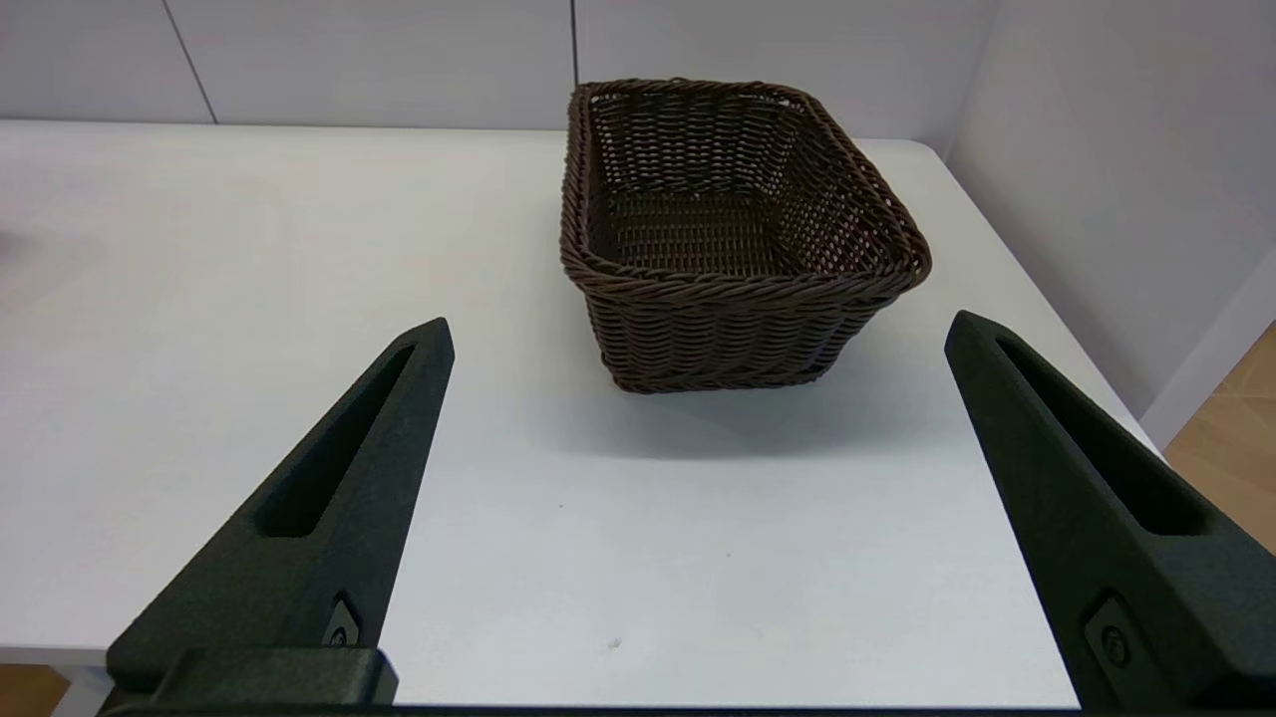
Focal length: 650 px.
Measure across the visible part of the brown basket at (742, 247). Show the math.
True size ≈ 19.6 cm
Opposite edges: (561, 236), (920, 236)
Size in the image = 920 − 561 = 359 px
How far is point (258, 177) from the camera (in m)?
0.62
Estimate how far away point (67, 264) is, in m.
0.50
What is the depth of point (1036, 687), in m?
0.26
